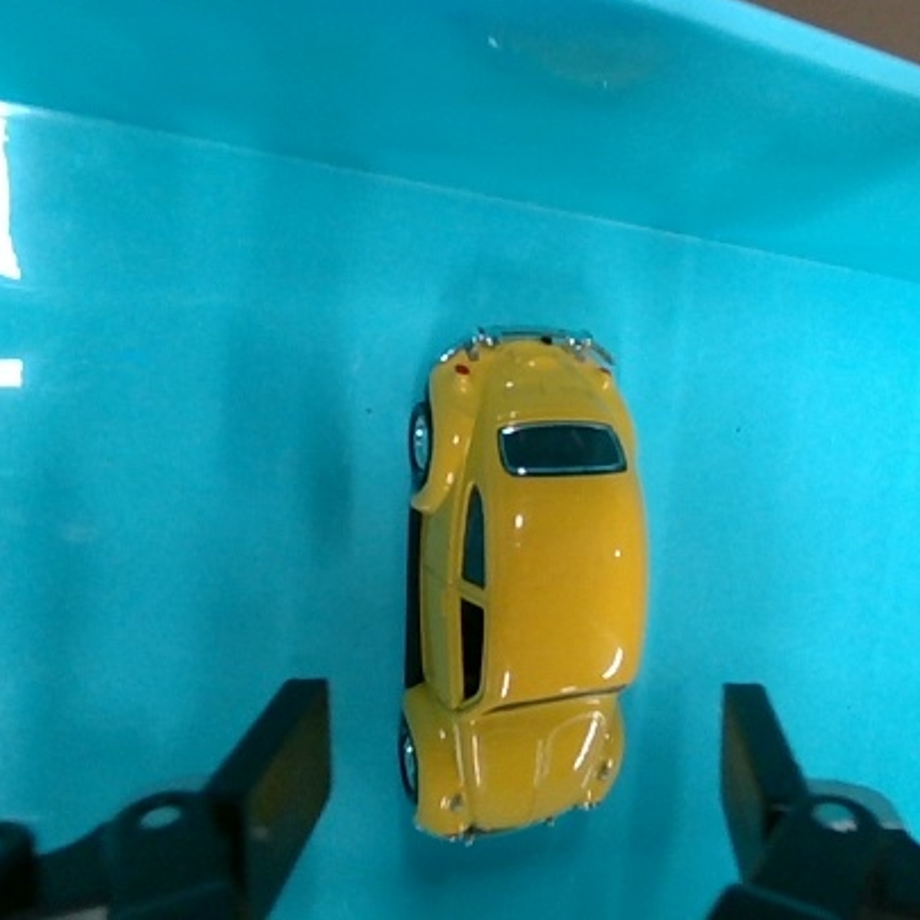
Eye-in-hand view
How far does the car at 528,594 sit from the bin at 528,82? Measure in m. 0.092 meters
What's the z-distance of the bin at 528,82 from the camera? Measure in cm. 12.8 centimeters
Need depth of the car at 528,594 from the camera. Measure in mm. 166 millimeters
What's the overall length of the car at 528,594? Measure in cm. 10.2 centimeters
